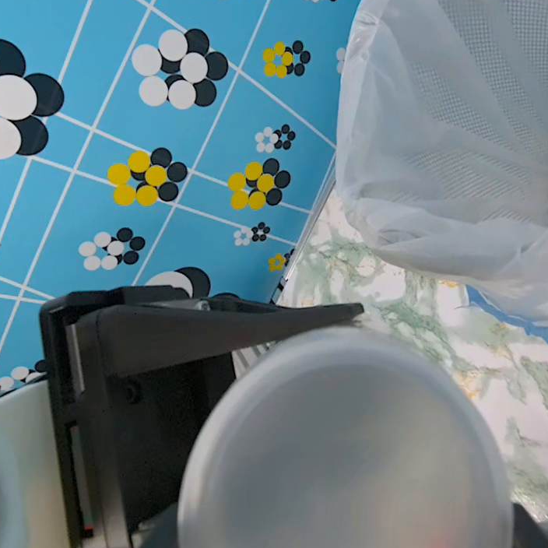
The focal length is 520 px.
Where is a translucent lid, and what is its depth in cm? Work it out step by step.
Position in the image: (347, 516)
Endpoints: (177, 520), (514, 520)
Apparent size = 514 - 177 = 337 px
True size ~ 5.4 cm
Depth = focal length * true size / apparent size = 520 * 5.4 / 337 = 8.3 cm
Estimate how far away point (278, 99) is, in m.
0.749
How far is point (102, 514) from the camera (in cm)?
15.9
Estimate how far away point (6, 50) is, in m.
0.560
